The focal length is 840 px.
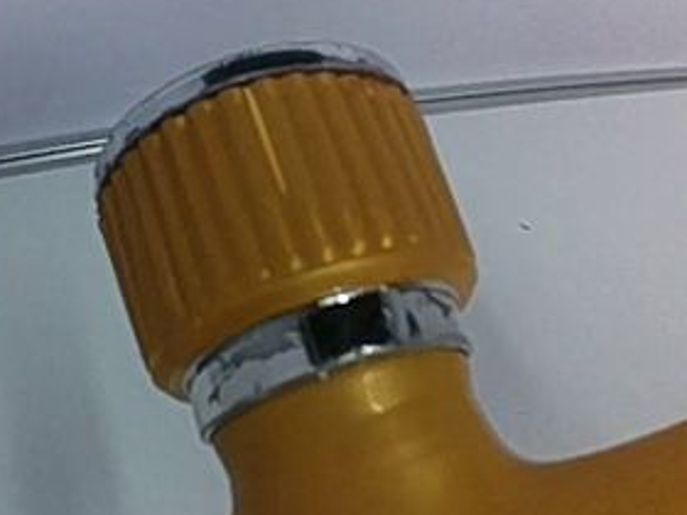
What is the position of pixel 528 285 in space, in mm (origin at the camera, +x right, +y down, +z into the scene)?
(87, 13, 387)

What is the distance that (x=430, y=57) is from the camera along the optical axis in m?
0.514

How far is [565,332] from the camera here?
1.208 feet

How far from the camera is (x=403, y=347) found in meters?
0.079

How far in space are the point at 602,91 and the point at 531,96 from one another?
0.054m

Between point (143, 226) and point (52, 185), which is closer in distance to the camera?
point (143, 226)

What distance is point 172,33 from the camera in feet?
1.428

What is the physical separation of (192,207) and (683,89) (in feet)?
1.791

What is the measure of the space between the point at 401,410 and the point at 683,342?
0.335 metres

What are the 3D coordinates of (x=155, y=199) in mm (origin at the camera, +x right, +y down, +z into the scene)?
(-19, -6, 82)

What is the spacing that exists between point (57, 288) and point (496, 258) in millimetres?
204

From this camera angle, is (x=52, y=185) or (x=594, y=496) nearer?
(x=594, y=496)

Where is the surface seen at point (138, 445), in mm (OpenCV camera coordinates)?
(-75, 70, 298)

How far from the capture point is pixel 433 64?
1.705 feet

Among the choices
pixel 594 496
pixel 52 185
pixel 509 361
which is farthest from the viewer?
pixel 52 185

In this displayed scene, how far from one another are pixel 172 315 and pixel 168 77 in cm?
39.7

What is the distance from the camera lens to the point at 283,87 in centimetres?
8.3

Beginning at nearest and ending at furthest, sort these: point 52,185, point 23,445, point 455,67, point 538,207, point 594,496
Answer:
point 594,496
point 23,445
point 52,185
point 538,207
point 455,67

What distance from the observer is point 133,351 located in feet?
1.081

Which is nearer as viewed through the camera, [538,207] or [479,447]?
[479,447]

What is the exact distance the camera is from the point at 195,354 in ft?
0.262

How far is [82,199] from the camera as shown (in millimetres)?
393
